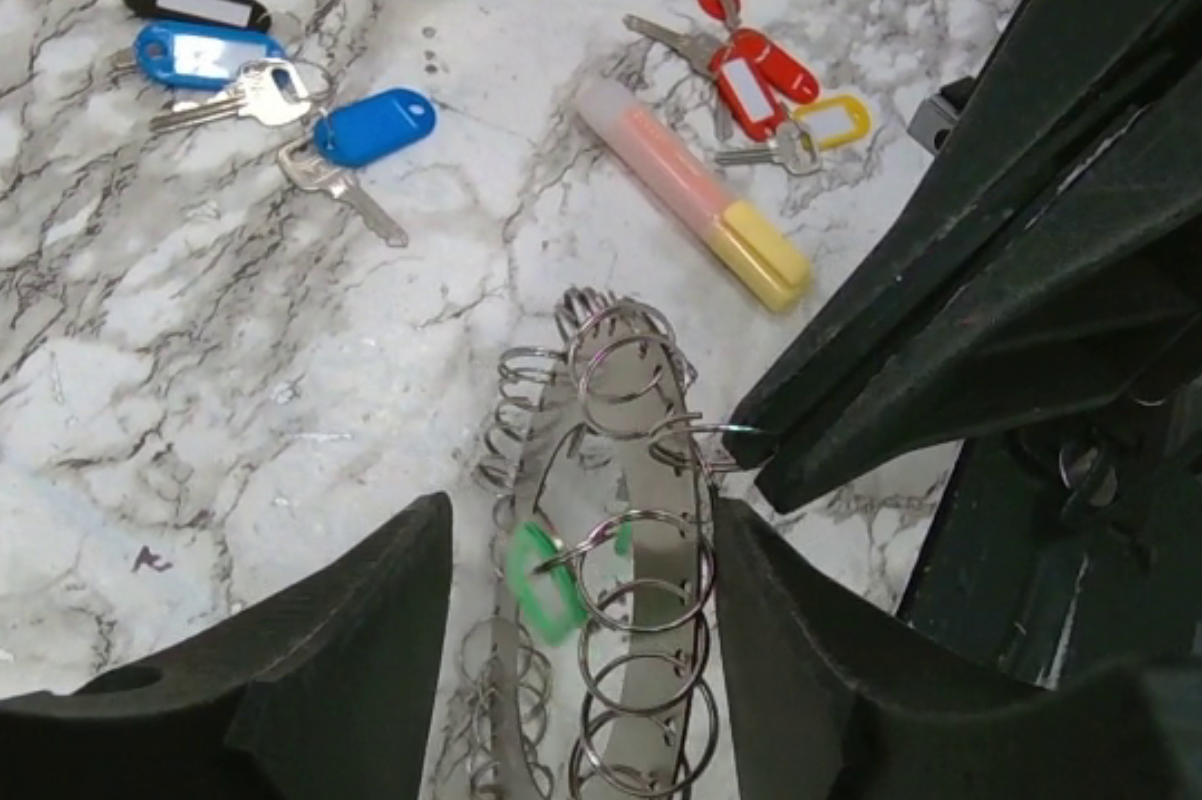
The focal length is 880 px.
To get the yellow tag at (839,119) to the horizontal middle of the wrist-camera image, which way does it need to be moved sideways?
Left
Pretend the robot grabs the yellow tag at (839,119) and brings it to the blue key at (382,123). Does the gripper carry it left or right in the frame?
Left
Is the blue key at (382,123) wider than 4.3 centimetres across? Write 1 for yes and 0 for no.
0
